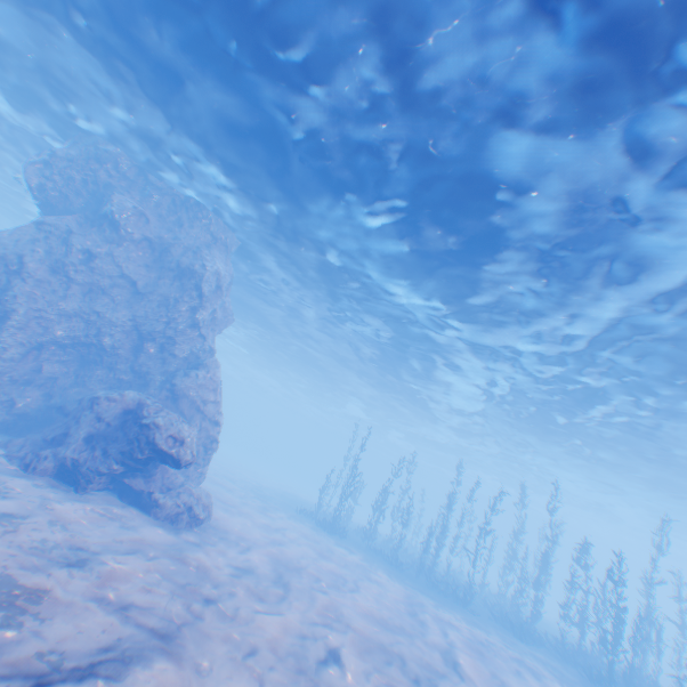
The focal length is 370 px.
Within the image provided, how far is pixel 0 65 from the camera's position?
15186 millimetres

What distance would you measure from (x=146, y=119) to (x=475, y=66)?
1290cm

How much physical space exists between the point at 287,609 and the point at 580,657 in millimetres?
19608

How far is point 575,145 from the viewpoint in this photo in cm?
889

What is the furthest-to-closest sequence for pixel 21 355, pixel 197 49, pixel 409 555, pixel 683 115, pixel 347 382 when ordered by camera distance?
pixel 347 382, pixel 409 555, pixel 21 355, pixel 197 49, pixel 683 115

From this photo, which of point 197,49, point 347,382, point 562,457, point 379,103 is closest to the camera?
point 379,103

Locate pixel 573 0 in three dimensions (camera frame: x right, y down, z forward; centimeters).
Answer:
(426, -637, 663)

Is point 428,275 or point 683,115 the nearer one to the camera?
point 683,115

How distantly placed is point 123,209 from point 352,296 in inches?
468

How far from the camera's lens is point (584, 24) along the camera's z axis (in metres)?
6.87

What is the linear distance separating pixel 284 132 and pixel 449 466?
6433 centimetres

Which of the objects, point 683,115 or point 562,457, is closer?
point 683,115

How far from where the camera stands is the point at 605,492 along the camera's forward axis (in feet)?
123

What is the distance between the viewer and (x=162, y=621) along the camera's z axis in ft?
21.7

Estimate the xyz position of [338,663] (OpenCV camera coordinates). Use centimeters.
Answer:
(-11, 685, 799)

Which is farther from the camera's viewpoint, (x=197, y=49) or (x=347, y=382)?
(x=347, y=382)

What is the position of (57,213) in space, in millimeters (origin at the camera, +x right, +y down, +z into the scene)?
(-13230, -6020, 16732)

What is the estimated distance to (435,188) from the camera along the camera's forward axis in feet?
38.7

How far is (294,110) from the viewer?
11250 mm

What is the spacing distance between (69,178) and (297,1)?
46.0 ft

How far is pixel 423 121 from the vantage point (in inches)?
390

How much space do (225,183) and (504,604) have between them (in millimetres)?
30682

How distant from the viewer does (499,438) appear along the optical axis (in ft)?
118
